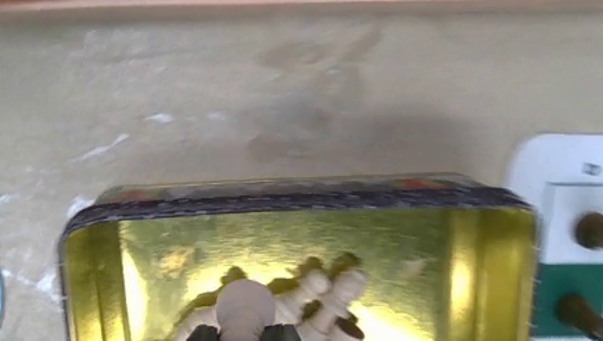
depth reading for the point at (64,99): 24.2 cm
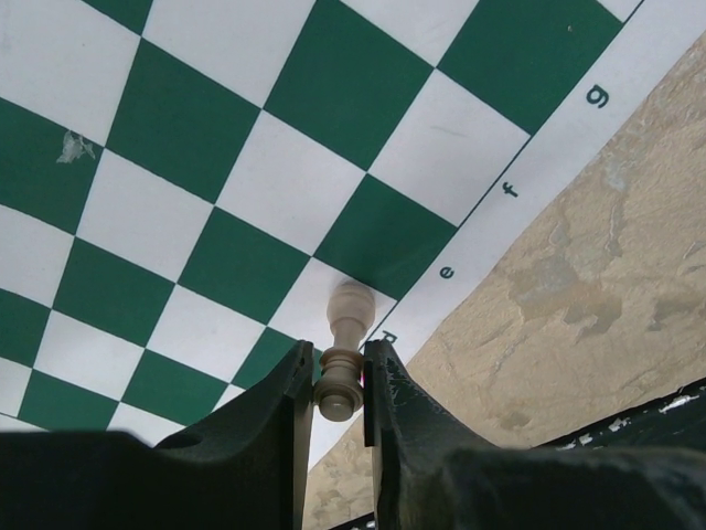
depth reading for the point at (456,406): 21.0 cm
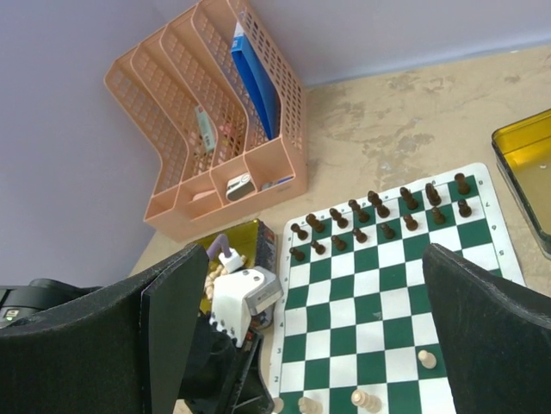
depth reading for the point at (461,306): 10.4 cm
